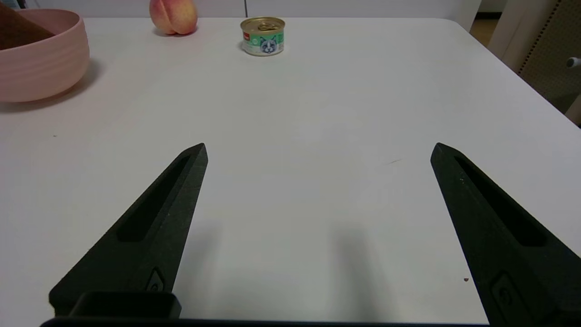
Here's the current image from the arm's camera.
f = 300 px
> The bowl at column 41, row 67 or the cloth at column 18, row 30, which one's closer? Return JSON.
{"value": "bowl"}
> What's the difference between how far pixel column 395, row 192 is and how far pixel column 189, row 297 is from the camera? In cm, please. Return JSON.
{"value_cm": 6.2}
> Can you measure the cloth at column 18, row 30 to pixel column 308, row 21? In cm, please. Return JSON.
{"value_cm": 43.2}
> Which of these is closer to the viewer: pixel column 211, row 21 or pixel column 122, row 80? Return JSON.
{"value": "pixel column 122, row 80"}
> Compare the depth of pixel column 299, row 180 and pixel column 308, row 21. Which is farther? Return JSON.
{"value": "pixel column 308, row 21"}
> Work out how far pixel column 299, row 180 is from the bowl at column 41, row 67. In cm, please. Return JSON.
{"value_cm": 29.7}
